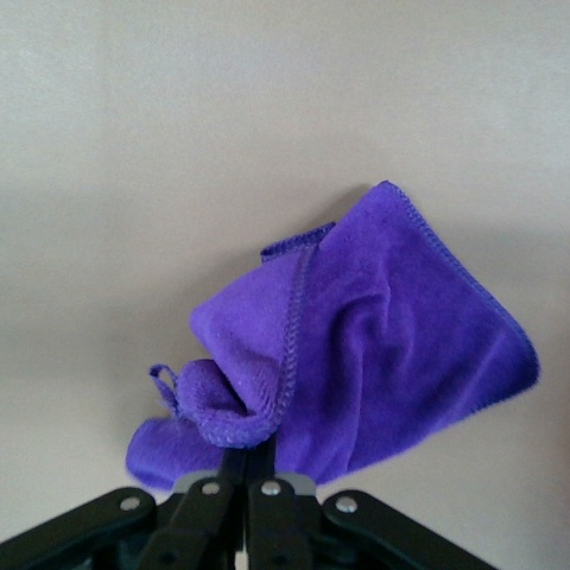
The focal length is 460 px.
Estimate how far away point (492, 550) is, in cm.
33.0
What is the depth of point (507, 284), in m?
0.271
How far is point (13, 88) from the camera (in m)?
0.238
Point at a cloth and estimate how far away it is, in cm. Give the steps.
Pixel: (360, 343)
Endpoints: (128, 468), (470, 276)
Size in pixels = √((470 − 128)² + (468 − 276)²) = 392 px
True size ≈ 20.9 cm
Distance = focal length × true size ÷ size in pixels = 460 × 20.9 ÷ 392 = 24.5 cm
